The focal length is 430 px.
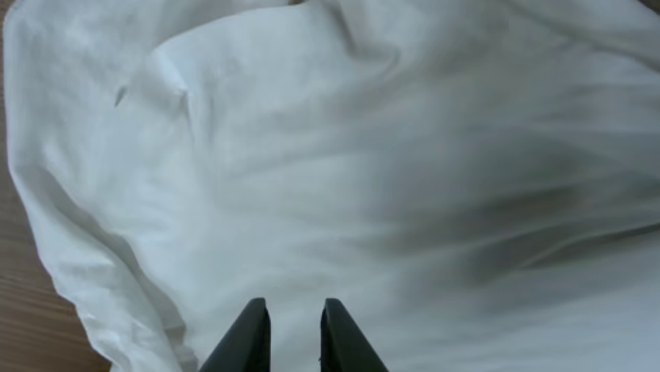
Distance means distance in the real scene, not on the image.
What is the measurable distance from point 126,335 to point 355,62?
221 millimetres

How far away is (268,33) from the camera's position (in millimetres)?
189

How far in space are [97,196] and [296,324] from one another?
148 millimetres

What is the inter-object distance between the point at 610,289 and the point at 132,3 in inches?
13.39

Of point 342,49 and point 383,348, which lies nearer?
point 342,49

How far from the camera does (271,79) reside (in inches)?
7.90

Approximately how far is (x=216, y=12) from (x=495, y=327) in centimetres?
27.6

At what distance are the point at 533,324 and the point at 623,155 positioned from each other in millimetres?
136

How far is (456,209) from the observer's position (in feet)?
0.831

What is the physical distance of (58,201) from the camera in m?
0.223

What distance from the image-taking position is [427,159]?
0.766 feet

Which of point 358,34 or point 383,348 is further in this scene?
point 383,348

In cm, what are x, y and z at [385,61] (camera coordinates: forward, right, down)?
(20.2, 2.6, -5.9)

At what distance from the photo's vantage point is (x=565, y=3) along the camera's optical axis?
198 millimetres

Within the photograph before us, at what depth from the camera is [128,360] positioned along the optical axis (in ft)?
0.917

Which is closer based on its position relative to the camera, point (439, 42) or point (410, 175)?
point (439, 42)

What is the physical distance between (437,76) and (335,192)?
0.263ft

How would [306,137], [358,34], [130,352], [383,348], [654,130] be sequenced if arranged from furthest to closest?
[383,348]
[130,352]
[654,130]
[306,137]
[358,34]

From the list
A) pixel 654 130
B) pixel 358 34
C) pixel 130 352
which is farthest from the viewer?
pixel 130 352

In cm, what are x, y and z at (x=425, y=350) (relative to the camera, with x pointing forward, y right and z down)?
(31.9, 6.8, 11.9)

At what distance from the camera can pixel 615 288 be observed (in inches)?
12.01

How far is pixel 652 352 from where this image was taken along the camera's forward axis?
0.349m

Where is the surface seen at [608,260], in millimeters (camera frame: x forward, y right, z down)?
(289, 179, 48)
